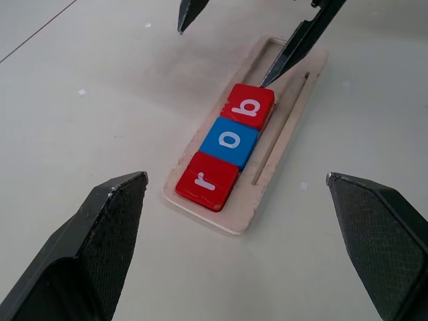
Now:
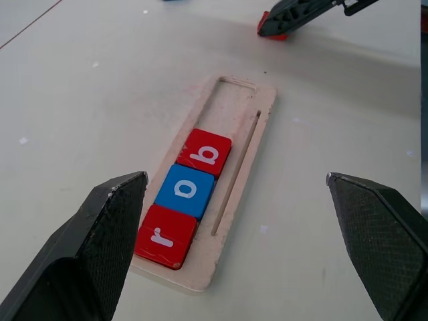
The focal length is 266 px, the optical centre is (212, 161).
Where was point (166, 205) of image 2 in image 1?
[210, 153]
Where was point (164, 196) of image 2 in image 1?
[208, 144]
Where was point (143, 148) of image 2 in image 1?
[190, 103]
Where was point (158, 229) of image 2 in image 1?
[202, 174]
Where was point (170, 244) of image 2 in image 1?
[212, 188]
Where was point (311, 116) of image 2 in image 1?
[363, 79]
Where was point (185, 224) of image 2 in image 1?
[227, 171]
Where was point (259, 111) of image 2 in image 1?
[307, 72]
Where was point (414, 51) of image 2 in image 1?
out of view
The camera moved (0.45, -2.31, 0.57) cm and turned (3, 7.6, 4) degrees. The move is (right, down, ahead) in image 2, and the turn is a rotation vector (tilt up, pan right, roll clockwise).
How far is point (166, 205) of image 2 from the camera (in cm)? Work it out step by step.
Match in image 1: (210, 153)
Lens distortion: small
Without the rotation = (210, 153) rotated by (-3, -7.6, -4) degrees = (174, 168)
Disparity in y = 168 - 205 = -37 px
Pixels from centre = 168 - 161 = 7 px
Depth = (focal length * move down - pixels from centre * move ahead) / disparity = (266 * (-2.31) - 7 * 0.57) / (-37) = (-614.46 - 3.99) / (-37) = -618.45 / (-37) = 16.7 cm
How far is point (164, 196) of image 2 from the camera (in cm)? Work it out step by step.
Match in image 1: (208, 144)
Lens distortion: small
Without the rotation = (208, 144) rotated by (-3, -7.6, -4) degrees = (172, 159)
Disparity in y = 159 - 196 = -37 px
Pixels from centre = 159 - 161 = -2 px
Depth = (focal length * move down - pixels from centre * move ahead) / disparity = (266 * (-2.31) - (-2) * 0.57) / (-37) = (-614.46 - (-1.14)) / (-37) = -613.32 / (-37) = 16.6 cm
